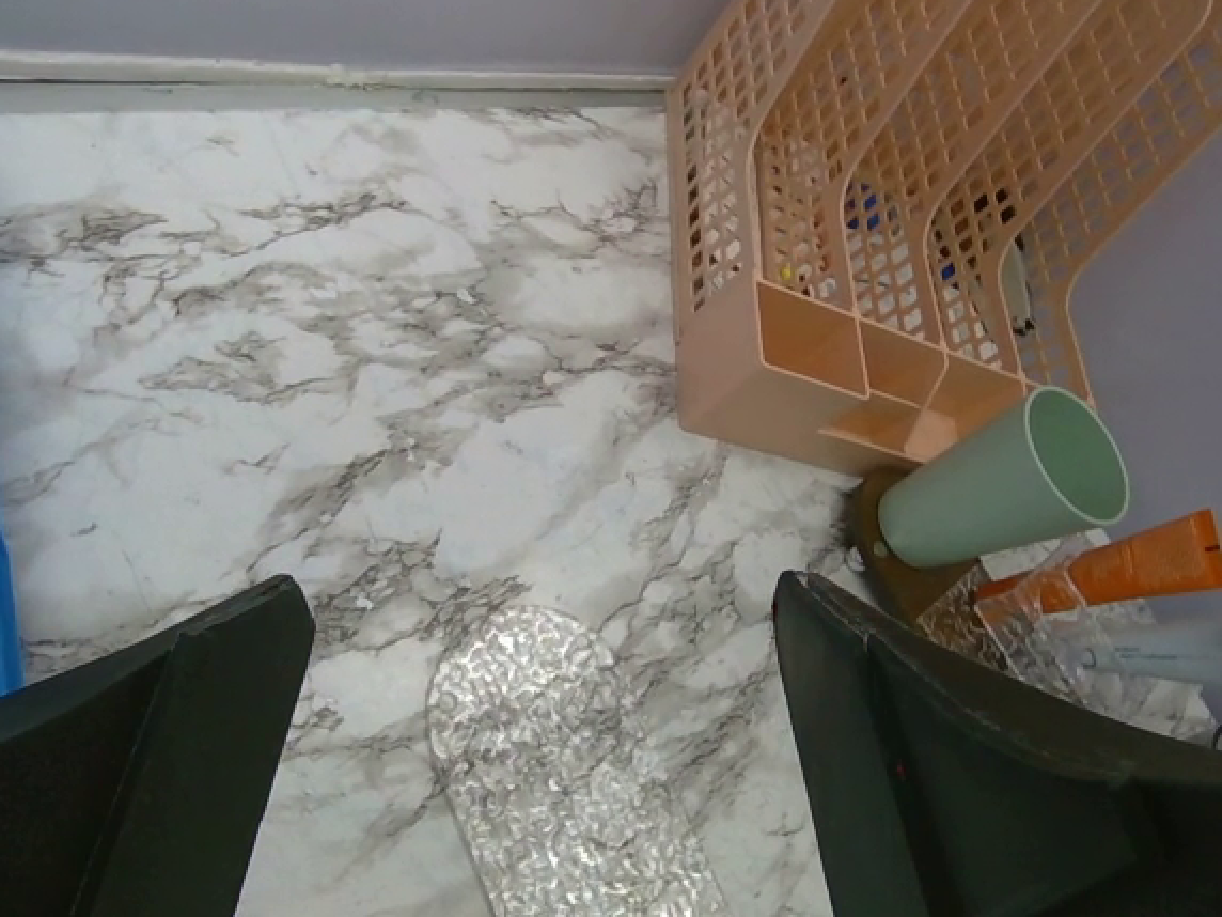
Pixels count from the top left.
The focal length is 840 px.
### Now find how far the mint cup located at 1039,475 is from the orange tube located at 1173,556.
10.0 cm

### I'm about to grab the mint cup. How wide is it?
7.5 cm

